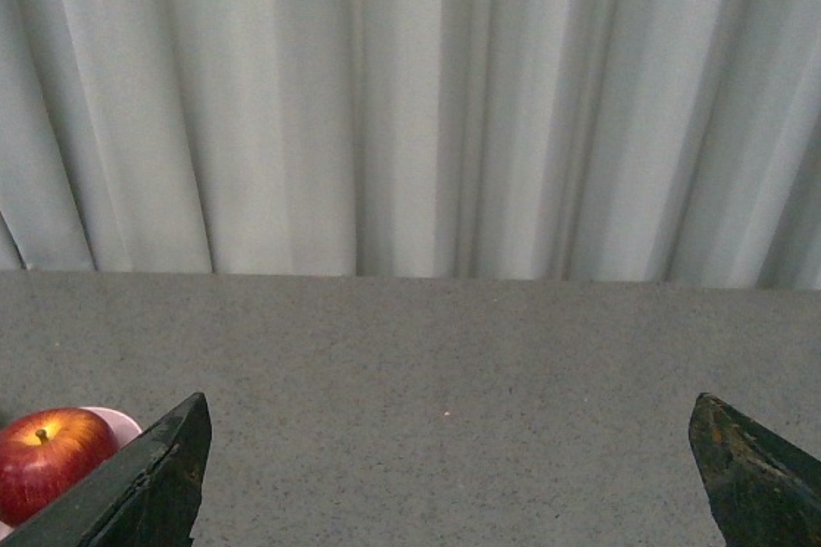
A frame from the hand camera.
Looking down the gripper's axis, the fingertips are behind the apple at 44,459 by 17.3cm.
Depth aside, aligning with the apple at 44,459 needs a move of 21.9cm left and 20.4cm down.
